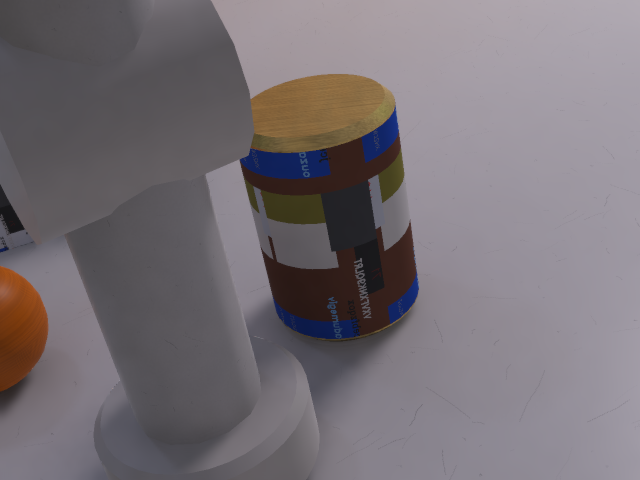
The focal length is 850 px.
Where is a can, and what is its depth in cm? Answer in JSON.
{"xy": [332, 205], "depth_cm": 36.5}
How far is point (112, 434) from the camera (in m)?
0.331
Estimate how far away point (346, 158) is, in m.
0.355
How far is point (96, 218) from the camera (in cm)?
26.3
